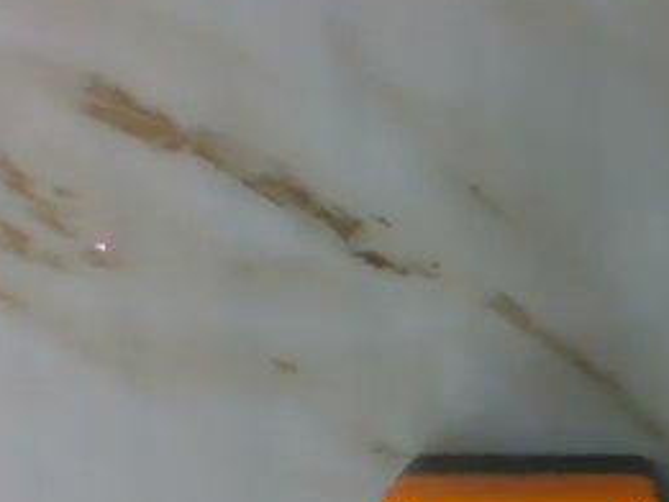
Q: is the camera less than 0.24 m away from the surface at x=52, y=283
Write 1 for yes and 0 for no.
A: 0
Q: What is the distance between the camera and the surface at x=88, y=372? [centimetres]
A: Depth: 39.1 cm.
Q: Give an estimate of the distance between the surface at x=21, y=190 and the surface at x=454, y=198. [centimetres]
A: Somewhere around 14.0 cm.
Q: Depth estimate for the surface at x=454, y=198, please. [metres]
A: 0.366 m or so.
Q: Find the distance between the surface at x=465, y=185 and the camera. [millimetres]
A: The surface at x=465, y=185 sits about 365 mm away.
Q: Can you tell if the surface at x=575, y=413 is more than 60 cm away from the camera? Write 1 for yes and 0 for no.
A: 0
